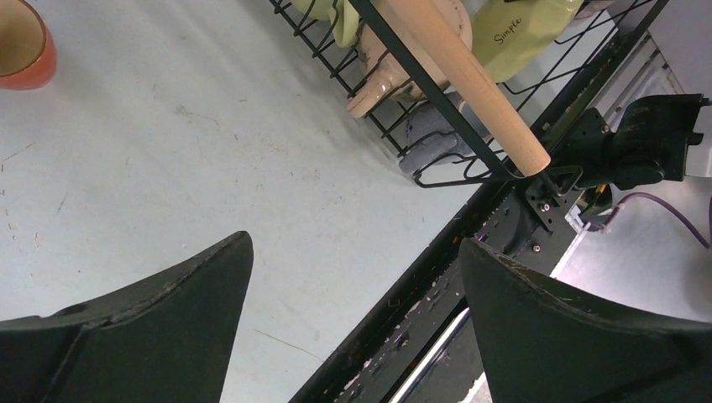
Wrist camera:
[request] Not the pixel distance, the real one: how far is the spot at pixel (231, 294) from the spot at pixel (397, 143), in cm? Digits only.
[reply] 28.9
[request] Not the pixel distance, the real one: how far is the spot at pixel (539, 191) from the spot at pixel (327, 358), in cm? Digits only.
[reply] 33.2
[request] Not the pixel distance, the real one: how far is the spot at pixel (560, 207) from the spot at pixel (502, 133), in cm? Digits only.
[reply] 32.6
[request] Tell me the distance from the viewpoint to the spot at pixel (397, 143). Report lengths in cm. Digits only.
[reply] 38.5
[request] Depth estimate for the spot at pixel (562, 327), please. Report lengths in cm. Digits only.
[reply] 7.4
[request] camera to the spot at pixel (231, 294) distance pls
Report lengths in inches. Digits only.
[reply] 5.0
